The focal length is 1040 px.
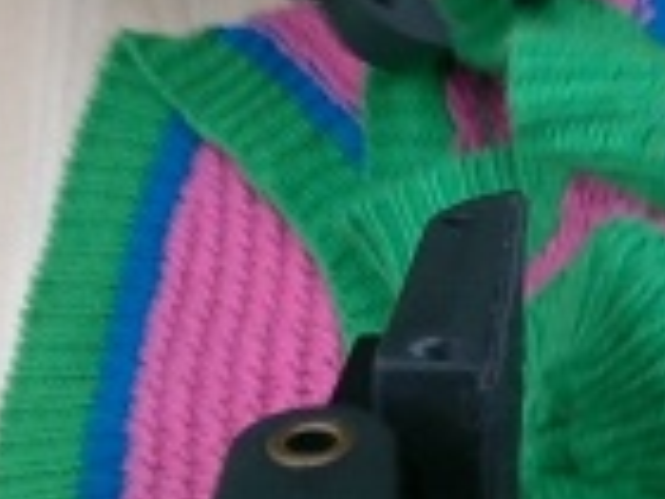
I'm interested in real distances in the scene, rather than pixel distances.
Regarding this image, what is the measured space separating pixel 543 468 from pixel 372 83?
0.334 ft

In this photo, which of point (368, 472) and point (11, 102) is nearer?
point (368, 472)

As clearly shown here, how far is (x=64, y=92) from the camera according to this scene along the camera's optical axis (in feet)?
0.780

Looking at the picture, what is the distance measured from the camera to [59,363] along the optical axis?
0.641 feet

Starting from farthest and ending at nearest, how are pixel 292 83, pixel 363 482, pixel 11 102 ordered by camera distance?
pixel 11 102
pixel 292 83
pixel 363 482

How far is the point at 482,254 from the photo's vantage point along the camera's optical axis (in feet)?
0.291

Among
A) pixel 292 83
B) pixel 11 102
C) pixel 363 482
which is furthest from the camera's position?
pixel 11 102

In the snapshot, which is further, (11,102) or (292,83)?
(11,102)

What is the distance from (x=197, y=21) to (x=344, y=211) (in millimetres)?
75

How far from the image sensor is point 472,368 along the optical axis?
7.2 centimetres

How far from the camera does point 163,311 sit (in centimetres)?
19.2

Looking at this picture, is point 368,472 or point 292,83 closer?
point 368,472

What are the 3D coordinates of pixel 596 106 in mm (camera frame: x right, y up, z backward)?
(33, 18, -125)

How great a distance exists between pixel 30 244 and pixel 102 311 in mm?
32

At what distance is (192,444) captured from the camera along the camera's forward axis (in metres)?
0.179

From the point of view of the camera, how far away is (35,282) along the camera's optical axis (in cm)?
20.5

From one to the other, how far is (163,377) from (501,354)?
119mm

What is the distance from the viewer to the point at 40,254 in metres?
0.219

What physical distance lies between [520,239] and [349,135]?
4.08 inches

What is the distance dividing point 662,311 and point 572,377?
1.7 centimetres

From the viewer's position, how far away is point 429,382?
0.237 ft

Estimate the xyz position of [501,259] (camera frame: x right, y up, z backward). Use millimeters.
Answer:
(15, -1, -88)

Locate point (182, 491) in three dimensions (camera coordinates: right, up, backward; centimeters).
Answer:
(-2.3, -3.8, -17.6)
